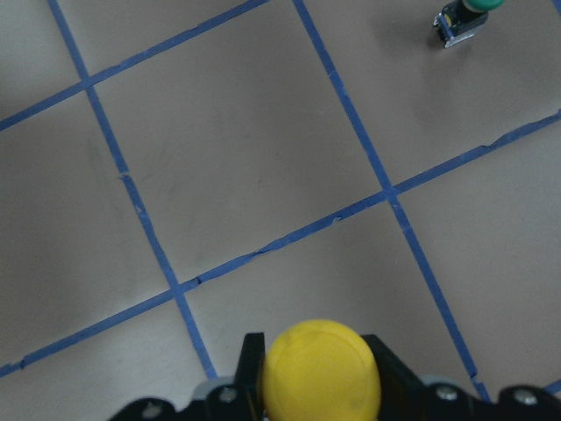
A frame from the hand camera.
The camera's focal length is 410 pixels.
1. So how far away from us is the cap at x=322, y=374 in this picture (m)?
0.132 m.
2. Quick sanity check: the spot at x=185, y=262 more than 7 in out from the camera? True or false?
True.
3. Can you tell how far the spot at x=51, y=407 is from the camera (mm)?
421 mm.
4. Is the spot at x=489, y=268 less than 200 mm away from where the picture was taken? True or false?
False.
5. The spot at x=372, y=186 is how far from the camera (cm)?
41.5 cm.
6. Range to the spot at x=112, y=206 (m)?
0.428 m.
